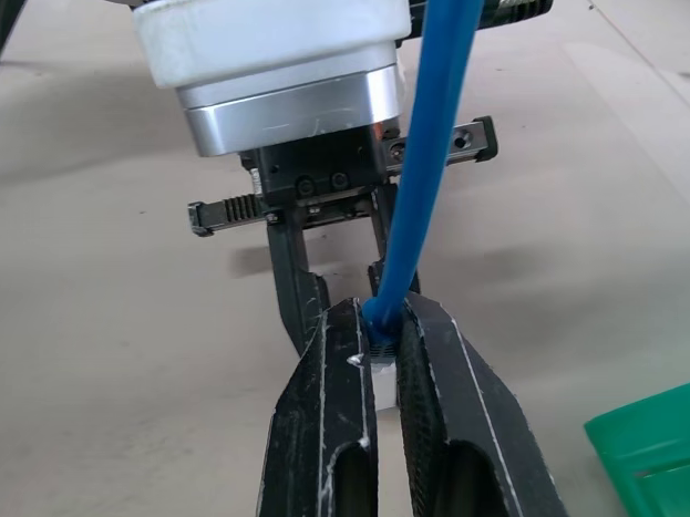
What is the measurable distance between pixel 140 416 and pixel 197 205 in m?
0.079

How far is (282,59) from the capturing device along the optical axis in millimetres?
82

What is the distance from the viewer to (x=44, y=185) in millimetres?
210

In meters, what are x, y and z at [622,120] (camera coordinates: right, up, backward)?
(0.149, 0.074, -0.234)

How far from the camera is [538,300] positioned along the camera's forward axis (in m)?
0.173

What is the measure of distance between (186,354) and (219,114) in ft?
0.344

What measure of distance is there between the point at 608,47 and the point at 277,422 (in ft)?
1.019

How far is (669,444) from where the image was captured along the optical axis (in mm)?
108

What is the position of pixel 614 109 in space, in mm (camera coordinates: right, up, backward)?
(147, 82, -240)

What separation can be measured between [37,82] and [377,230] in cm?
24.2

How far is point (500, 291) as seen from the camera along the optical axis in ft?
0.573

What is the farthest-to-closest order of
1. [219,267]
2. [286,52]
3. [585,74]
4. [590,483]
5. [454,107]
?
1. [585,74]
2. [219,267]
3. [590,483]
4. [286,52]
5. [454,107]

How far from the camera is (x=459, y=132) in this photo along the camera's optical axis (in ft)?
0.520

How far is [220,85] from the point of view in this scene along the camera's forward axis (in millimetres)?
86

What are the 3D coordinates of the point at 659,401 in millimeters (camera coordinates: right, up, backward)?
(80, -36, -111)

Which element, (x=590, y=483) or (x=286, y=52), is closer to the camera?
(x=286, y=52)

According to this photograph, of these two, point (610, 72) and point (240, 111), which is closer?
point (240, 111)

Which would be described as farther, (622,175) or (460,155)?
(622,175)

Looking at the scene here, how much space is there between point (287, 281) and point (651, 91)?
0.242 metres

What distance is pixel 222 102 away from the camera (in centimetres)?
8.8

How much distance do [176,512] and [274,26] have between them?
14.2cm

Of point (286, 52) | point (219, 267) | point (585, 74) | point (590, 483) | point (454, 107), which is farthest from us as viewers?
point (585, 74)

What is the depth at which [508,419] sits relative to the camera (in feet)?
0.200
